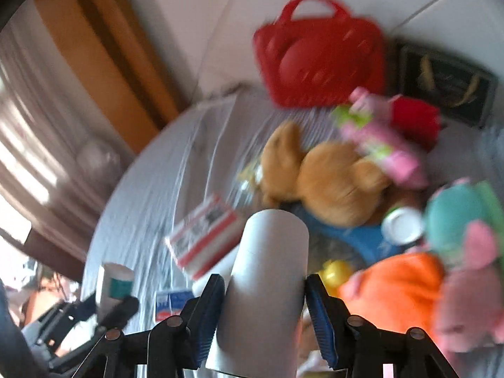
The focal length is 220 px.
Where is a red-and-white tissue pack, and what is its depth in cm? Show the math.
Position in the image: (202, 236)
Opposite edges: (175, 264), (235, 209)
Apparent span = √((235 - 175)² + (264 - 209)²) = 81 px
Actual span ≈ 11.8 cm
Distance from the camera = focal length × actual span / apparent span = 220 × 11.8 / 81 = 32.0 cm
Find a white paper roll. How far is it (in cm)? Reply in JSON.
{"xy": [266, 292], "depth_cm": 10.0}
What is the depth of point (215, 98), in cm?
64.5
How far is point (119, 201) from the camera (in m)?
0.517
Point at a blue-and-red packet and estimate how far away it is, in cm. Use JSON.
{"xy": [172, 304], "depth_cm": 28.0}
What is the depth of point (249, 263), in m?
0.115
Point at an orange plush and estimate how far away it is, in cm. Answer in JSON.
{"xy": [392, 292], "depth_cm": 17.4}
